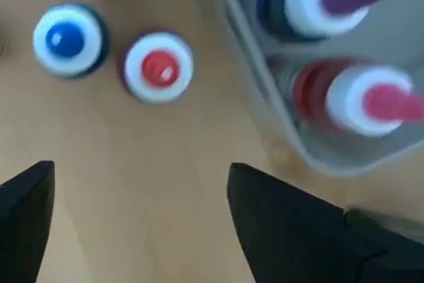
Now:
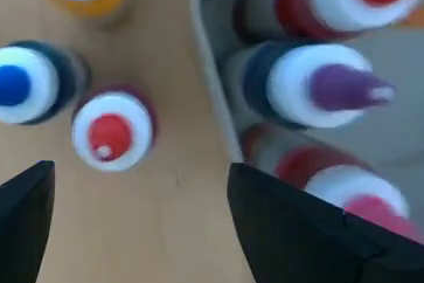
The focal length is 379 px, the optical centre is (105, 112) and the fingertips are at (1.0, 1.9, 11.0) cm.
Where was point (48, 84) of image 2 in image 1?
[96, 37]
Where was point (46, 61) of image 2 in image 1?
[91, 17]
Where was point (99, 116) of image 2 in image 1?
[150, 52]
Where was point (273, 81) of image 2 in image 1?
[287, 3]
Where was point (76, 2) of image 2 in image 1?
out of view
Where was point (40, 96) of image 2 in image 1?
[91, 47]
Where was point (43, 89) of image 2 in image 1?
[93, 41]
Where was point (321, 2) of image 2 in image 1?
out of view
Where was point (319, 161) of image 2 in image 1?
[334, 69]
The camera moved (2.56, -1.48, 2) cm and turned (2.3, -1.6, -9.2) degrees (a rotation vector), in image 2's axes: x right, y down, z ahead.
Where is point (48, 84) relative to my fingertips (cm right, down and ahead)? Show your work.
In image 1: (96, 37)
Lens distortion: small
With the camera's turn undone = (96, 37) rotated by (-2.3, 1.6, 9.2) degrees = (117, 53)
Shift in x = 117 − 48 = 69 px
Pixels from centre = 117 − 105 = 12 px
Depth = (focal length × move right − pixels from centre × move ahead) ÷ shift = (379 × 2.56 − 12 × 2) ÷ 69 = (970.24 − 24) ÷ 69 = 946.24 ÷ 69 = 13.7 cm
Right of the camera = (x − centre x) × depth ÷ focal length = (48 − 105) × 13.7 ÷ 379 = -2.1 cm
Down from the camera = (y − centre y) × depth ÷ focal length = (84 − 112) × 13.7 ÷ 379 = -1.0 cm
Offset = (right, down, depth) − fingertips = (-2.1, -1.0, 13.7) − (1.0, 1.9, 11.0) = (-3.1, -2.9, 2.7) cm
Is that point where the fingertips would close? no
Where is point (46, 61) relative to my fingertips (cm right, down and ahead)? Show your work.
In image 1: (91, 17)
Lens distortion: small
With the camera's turn undone = (91, 17) rotated by (-2.3, 1.6, 9.2) degrees = (116, 33)
Shift in x = 116 − 46 = 70 px
Pixels from centre = 116 − 105 = 11 px
Depth = (focal length × move right − pixels from centre × move ahead) ÷ shift = (379 × 2.56 − 11 × 2) ÷ 70 = (970.24 − 22) ÷ 70 = 948.24 ÷ 70 = 13.5 cm
Right of the camera = (x − centre x) × depth ÷ focal length = (46 − 105) × 13.5 ÷ 379 = -2.1 cm
Down from the camera = (y − centre y) × depth ÷ focal length = (61 − 112) × 13.5 ÷ 379 = -1.8 cm
Offset = (right, down, depth) − fingertips = (-2.1, -1.8, 13.5) − (1.0, 1.9, 11.0) = (-3.1, -3.7, 2.5) cm
Is that point where the fingertips would close? no
